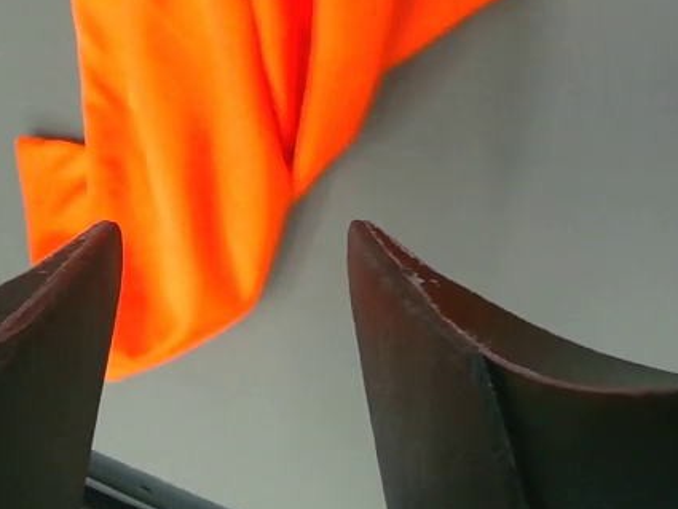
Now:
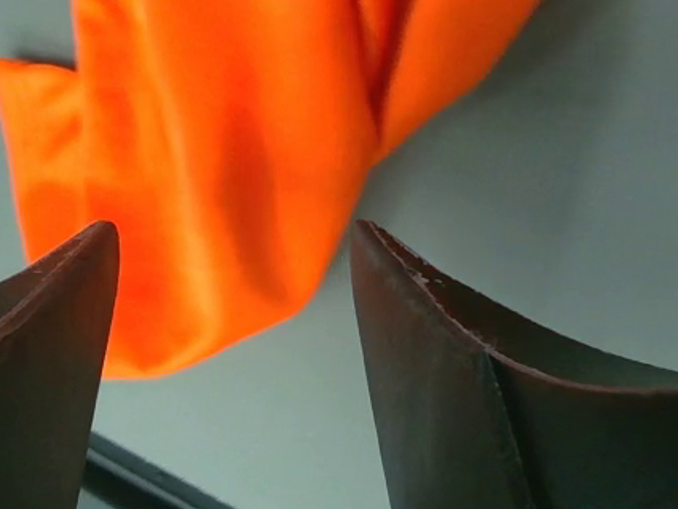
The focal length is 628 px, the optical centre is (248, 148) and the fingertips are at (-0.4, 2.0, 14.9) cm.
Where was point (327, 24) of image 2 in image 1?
[254, 106]
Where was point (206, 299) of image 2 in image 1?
[179, 302]
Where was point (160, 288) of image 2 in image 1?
[146, 298]
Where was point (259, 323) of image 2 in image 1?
[219, 320]
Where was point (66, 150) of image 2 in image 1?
[72, 205]
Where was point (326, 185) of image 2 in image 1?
[261, 218]
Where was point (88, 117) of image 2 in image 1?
[92, 177]
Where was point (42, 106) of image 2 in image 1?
[54, 172]
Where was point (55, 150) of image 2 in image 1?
[63, 205]
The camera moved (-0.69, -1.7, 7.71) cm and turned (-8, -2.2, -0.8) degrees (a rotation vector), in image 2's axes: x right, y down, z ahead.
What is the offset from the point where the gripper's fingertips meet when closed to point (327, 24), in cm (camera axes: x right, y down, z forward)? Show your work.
In image 1: (254, 106)
Lens distortion: small
Corrected for the turn = (254, 106) rotated by (8, 2.2, 0.8) degrees = (280, 17)
Disparity in x = 280 - 327 = -47 px
Pixels from centre = 280 - 248 = 32 px
Depth = (focal length · move right - pixels from centre · move ahead) / disparity = (628 · (-0.69) - 32 · 7.71) / (-47) = (-433.32 - 246.72) / (-47) = -680.04 / (-47) = 14.5 cm
Right of the camera = (x - centre x) · depth / focal length = (327 - 248) · 14.5 / 628 = 1.8 cm
Down from the camera = (y - centre y) · depth / focal length = (24 - 148) · 14.5 / 628 = -2.9 cm
From the fingertips = (right, down, depth) - fingertips = (1.8, -2.9, 14.5) - (-0.4, 2.0, 14.9) = (2.2, -4.9, -0.4) cm
Between the fingers? no
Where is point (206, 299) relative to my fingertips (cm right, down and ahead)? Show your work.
In image 1: (179, 302)
Lens distortion: small
Corrected for the turn = (179, 302) rotated by (8, 2.2, 0.8) degrees = (203, 210)
Disparity in y = 210 - 299 = -89 px
Pixels from centre = 210 - 148 = 62 px
Depth = (focal length · move down - pixels from centre · move ahead) / disparity = (628 · (-1.7) - 62 · 7.71) / (-89) = (-1067.6 - 478.02) / (-89) = -1545.62 / (-89) = 17.4 cm
Right of the camera = (x - centre x) · depth / focal length = (206 - 248) · 17.4 / 628 = -1.2 cm
Down from the camera = (y - centre y) · depth / focal length = (299 - 148) · 17.4 / 628 = 4.2 cm
From the fingertips = (right, down, depth) - fingertips = (-1.2, 4.2, 17.4) - (-0.4, 2.0, 14.9) = (-0.8, 2.2, 2.5) cm
Between the fingers? no
